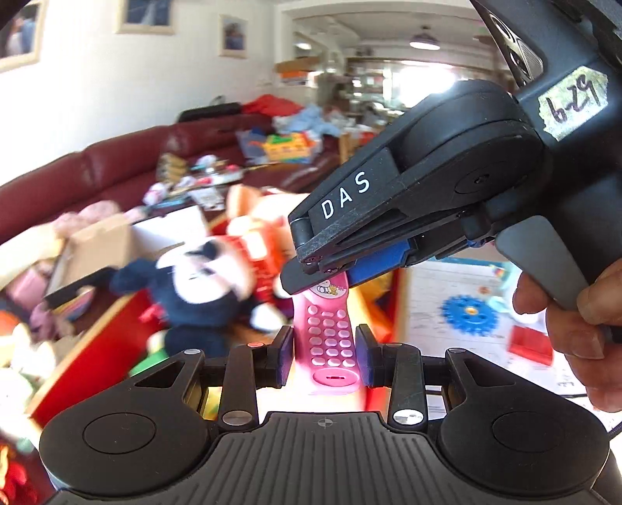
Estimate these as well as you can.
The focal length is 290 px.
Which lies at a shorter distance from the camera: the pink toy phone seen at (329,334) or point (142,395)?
point (142,395)
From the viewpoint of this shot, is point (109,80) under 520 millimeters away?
No
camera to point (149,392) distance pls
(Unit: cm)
6.3
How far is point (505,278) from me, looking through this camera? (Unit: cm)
51.6
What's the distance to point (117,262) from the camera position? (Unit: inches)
21.9
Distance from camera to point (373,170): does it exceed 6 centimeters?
Yes
